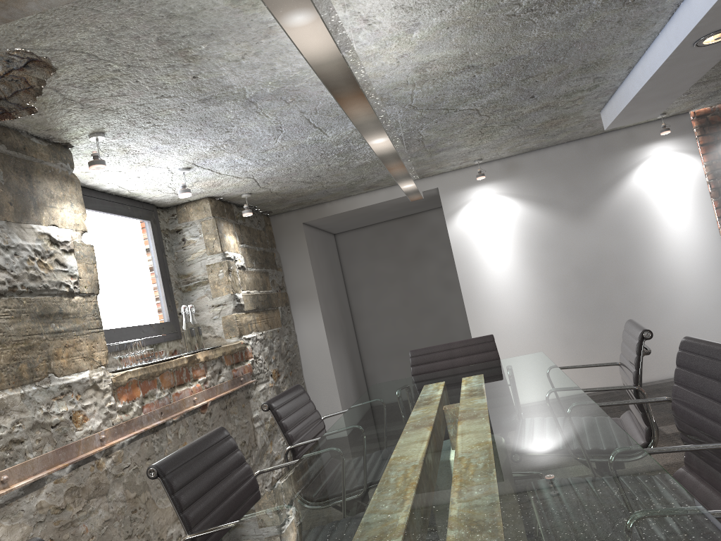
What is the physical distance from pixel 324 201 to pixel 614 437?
449 centimetres

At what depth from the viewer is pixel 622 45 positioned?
10.4 ft

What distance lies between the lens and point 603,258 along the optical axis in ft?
17.5

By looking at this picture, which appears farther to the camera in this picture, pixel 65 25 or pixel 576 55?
pixel 576 55

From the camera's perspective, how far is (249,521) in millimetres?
1411

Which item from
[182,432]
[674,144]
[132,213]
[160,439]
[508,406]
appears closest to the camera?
[508,406]

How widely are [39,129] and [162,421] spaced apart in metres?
1.45

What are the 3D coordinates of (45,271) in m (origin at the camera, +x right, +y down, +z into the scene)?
(-1.29, 0.00, 2.55)

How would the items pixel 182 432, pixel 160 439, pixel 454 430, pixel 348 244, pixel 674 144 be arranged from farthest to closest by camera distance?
pixel 348 244, pixel 674 144, pixel 182 432, pixel 160 439, pixel 454 430

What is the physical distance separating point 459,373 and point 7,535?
1.97 meters

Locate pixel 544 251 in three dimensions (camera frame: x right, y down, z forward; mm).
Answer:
(1602, -162, 5434)

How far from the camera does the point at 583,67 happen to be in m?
3.41

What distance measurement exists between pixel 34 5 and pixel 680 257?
5097mm

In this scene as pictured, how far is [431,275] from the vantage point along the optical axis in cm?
696

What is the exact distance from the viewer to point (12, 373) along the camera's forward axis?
227 centimetres

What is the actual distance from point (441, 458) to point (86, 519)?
5.35 feet

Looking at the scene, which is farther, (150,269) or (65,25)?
(150,269)

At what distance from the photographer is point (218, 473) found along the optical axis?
6.23 ft

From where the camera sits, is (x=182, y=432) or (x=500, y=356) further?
(x=500, y=356)

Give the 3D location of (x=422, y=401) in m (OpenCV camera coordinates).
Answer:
(0.25, 0.52, 2.51)

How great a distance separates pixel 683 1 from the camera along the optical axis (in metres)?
2.77

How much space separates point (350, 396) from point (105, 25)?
4725mm

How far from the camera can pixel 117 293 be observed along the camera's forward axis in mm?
3765
